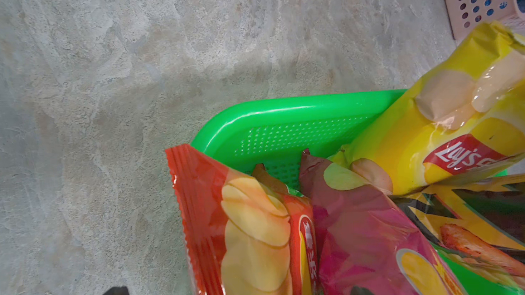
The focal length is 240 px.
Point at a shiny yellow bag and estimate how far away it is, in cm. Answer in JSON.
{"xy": [504, 94], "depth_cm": 17.7}
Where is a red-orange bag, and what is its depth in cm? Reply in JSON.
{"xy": [248, 227], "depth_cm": 10.1}
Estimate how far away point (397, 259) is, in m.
0.137
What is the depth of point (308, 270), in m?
0.139
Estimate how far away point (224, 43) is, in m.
0.285
